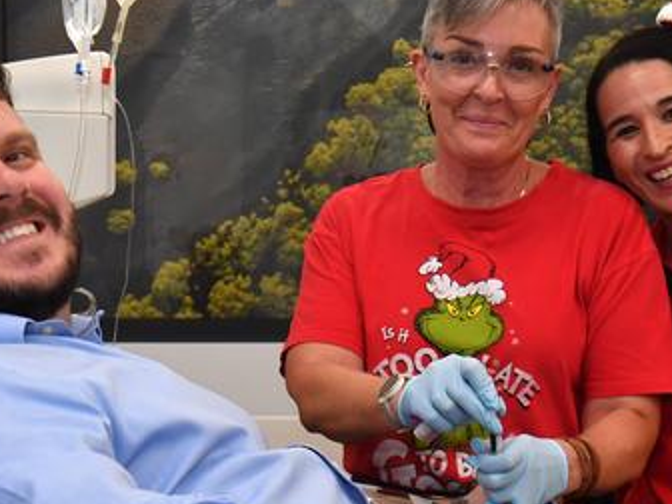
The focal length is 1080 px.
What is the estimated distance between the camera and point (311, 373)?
164cm

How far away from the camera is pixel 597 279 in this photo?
1660 millimetres

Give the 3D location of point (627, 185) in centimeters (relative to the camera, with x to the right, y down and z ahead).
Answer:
(49, -11, 181)

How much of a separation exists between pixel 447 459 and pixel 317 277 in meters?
0.35

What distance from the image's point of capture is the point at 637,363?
1.61 meters

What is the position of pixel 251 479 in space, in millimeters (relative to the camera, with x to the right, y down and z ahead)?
(-94, 250, 1195)

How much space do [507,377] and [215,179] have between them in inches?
60.9

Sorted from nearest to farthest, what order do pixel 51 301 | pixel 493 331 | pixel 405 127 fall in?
1. pixel 51 301
2. pixel 493 331
3. pixel 405 127

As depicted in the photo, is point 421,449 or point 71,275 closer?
point 71,275

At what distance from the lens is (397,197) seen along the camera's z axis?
1789 mm

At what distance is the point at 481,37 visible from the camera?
5.36ft

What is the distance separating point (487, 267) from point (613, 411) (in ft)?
0.94

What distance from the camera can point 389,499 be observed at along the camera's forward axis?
1.60m

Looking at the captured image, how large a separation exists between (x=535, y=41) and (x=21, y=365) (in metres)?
0.91

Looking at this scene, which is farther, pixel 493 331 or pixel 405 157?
pixel 405 157

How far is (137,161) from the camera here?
9.98 ft

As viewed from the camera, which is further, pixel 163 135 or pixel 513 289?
pixel 163 135

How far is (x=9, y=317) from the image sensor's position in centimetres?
127

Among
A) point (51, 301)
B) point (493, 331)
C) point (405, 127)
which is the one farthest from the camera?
point (405, 127)

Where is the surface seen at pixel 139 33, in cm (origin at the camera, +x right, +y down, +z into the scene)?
(-55, -61, 303)

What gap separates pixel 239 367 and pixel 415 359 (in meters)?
1.38

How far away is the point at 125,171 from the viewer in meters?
3.04

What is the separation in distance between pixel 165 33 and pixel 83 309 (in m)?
0.80
